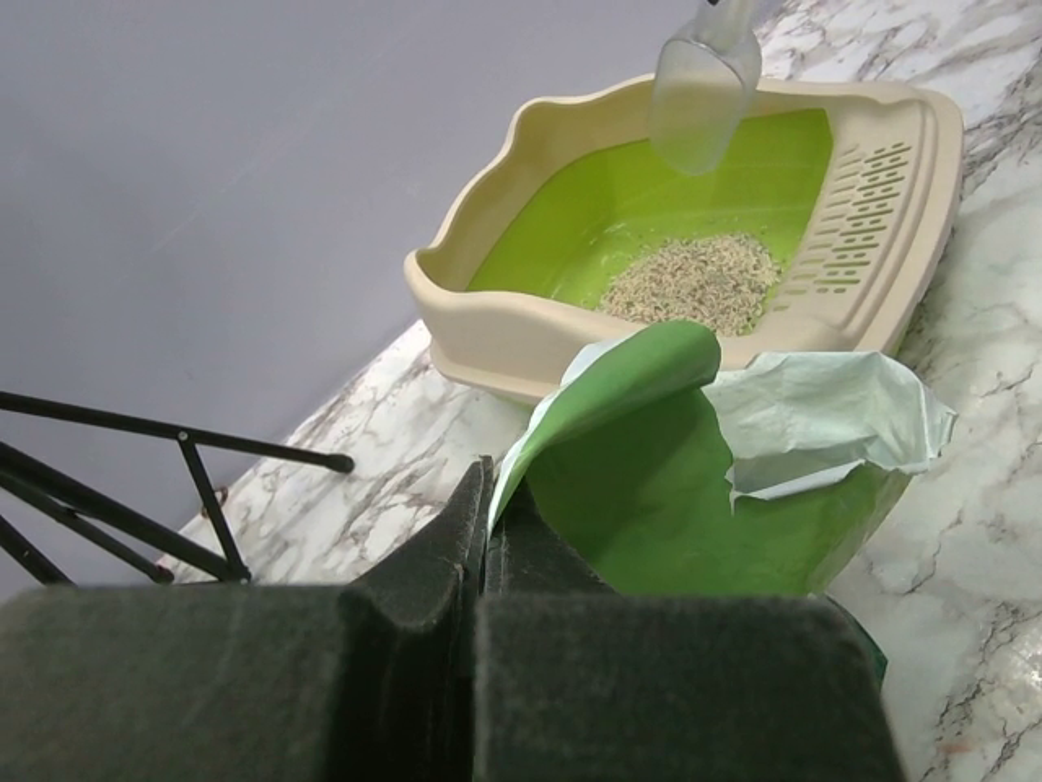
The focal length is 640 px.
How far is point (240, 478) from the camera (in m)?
0.75
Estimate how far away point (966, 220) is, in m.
0.43
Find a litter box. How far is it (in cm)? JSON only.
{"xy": [840, 175], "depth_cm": 39.5}
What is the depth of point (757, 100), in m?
0.45
